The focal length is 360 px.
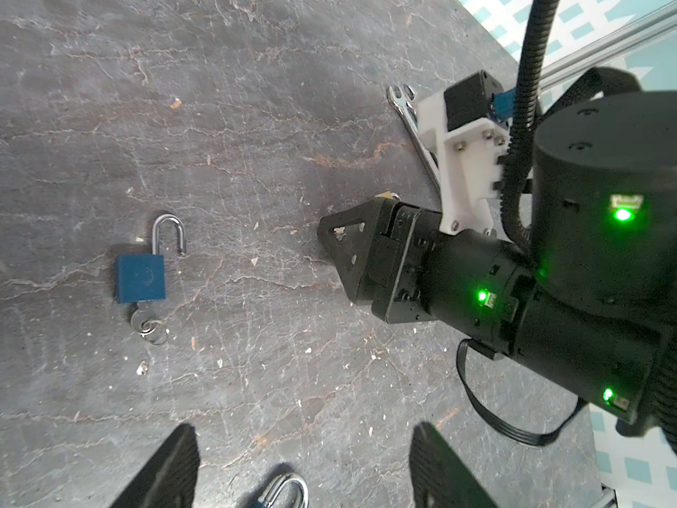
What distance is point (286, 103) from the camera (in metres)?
0.290

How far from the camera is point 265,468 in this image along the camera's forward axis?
23.2cm

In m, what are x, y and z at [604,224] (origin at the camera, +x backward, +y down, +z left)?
(-0.130, -0.010, -0.088)

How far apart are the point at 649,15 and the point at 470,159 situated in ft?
2.344

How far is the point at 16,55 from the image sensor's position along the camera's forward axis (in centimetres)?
16.7

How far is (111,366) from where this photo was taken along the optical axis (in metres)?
0.179

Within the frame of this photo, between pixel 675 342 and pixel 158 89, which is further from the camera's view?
pixel 158 89

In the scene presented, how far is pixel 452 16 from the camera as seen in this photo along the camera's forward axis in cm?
53.7

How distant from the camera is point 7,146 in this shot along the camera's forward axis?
15.9 centimetres

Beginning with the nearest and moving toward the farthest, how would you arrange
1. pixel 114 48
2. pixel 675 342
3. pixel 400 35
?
pixel 675 342
pixel 114 48
pixel 400 35

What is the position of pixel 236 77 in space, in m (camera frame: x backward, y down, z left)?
(-0.259, -0.126, 0.078)

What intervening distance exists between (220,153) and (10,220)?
0.412ft

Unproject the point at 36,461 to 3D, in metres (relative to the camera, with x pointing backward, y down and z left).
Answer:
(-0.153, 0.090, 0.141)

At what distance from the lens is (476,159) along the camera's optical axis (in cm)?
23.0

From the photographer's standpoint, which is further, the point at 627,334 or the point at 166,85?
the point at 166,85

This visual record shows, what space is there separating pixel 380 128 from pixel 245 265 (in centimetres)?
21.4

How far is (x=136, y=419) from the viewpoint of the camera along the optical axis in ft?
0.603

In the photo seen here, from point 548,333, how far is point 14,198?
0.864ft

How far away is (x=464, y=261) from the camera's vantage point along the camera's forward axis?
0.209 m

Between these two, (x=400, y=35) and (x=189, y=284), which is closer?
(x=189, y=284)

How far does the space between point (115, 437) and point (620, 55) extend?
95.2cm

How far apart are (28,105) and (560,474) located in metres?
0.685

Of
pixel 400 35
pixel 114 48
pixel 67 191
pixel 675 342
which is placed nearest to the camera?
pixel 675 342
